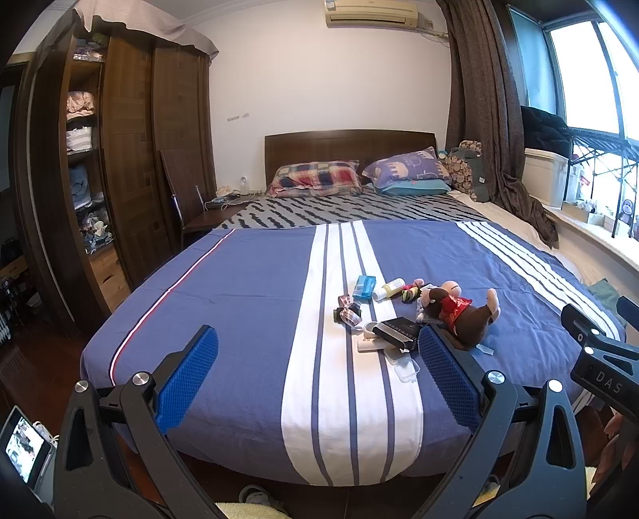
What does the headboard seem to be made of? Dark brown wood.
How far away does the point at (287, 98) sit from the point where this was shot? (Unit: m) 1.80 m
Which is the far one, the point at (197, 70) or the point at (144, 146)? the point at (197, 70)
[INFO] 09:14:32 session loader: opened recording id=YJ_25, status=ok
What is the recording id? The recording id is YJ_25.
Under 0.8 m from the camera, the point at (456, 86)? nope
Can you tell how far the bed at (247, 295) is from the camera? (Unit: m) 0.59 m
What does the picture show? A bedroom with a large bed covered in a blue and white striped sheet, a stuffed monkey and small items on top, an open wardrobe on the left, a window on the right, and black and blue grippers in the foreground.
